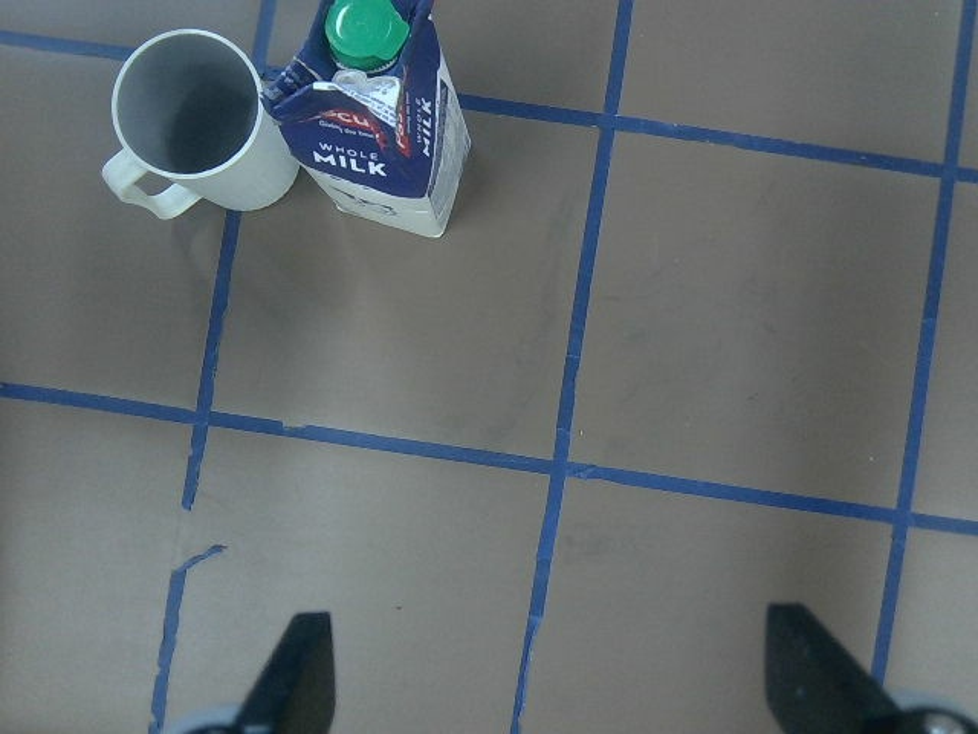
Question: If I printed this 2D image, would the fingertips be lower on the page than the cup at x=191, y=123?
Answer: Yes.

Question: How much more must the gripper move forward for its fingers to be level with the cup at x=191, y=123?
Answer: 32.2 centimeters.

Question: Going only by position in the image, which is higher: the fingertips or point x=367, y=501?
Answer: Point x=367, y=501.

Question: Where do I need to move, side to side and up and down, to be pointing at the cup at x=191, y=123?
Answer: Left 20.8 centimeters and up 18.2 centimeters.

